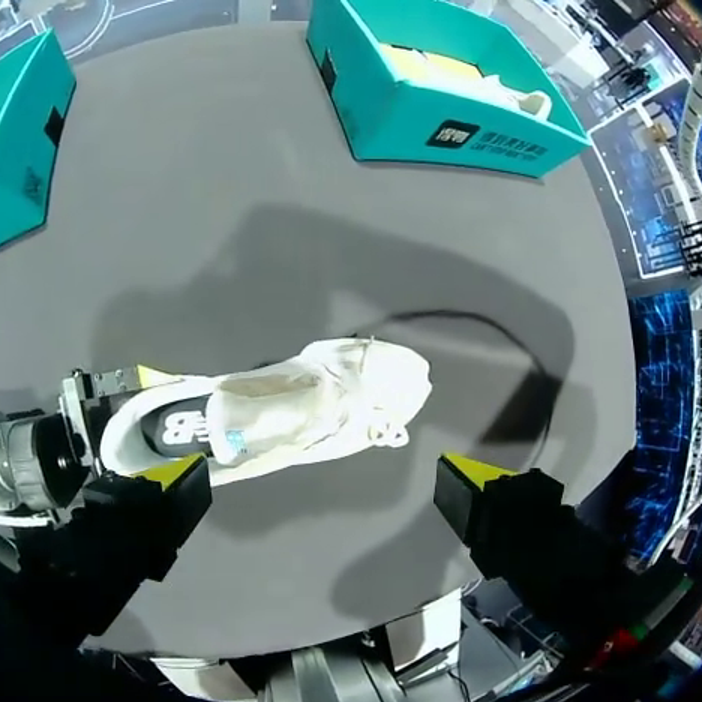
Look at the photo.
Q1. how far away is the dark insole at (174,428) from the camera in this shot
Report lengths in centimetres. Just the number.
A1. 24.7

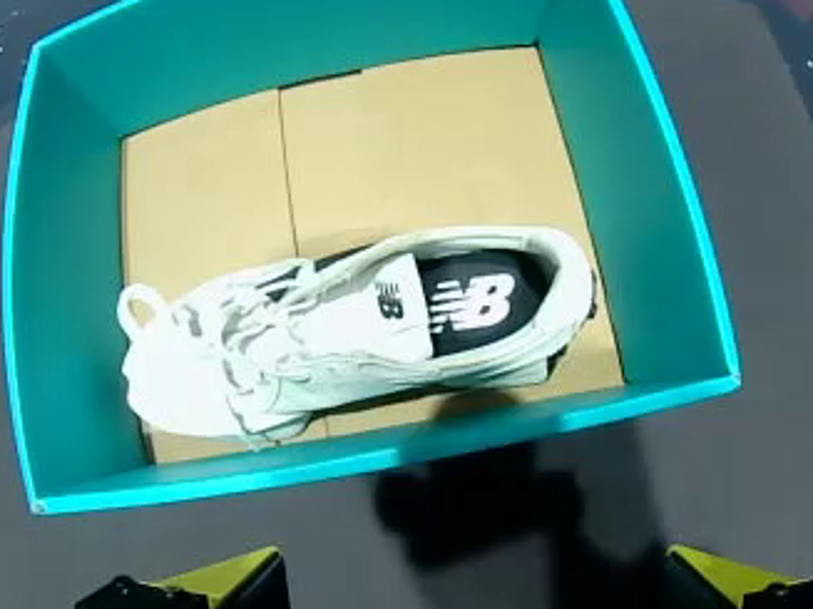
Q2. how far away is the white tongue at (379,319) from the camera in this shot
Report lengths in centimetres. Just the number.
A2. 25.3

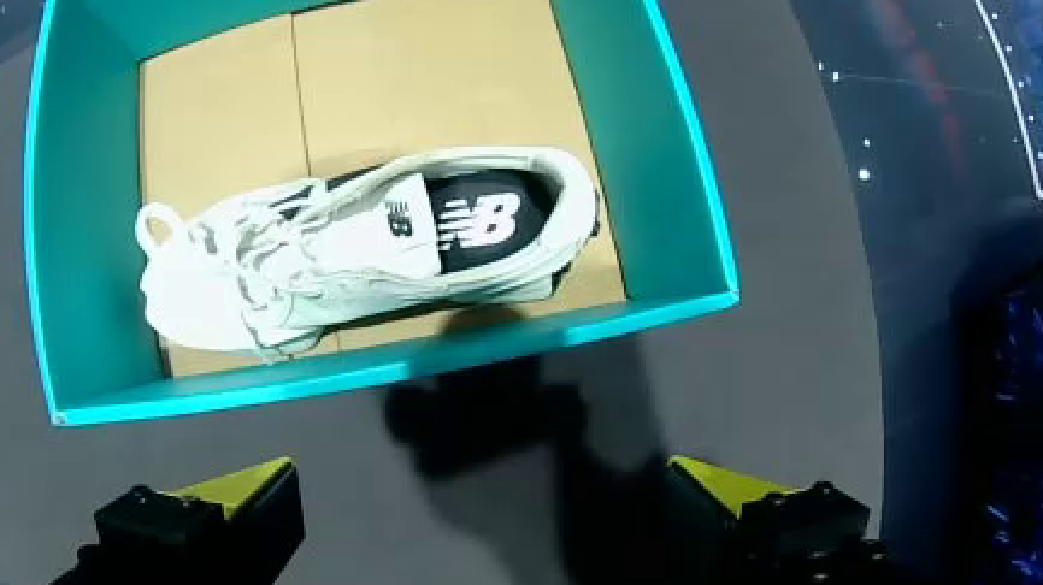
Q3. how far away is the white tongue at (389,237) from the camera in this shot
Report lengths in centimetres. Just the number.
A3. 25.3

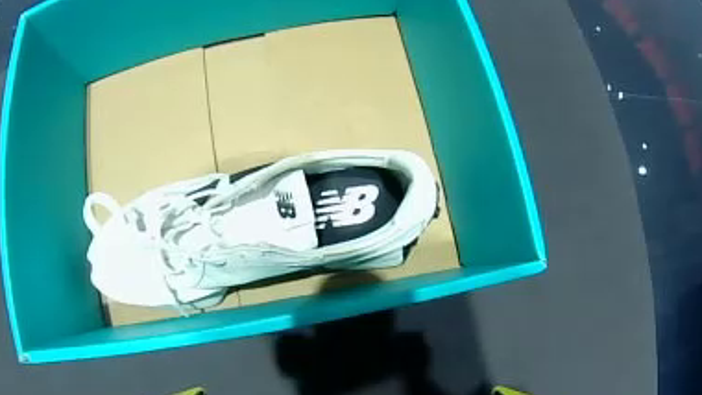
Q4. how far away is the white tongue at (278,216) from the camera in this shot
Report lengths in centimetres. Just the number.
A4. 25.3

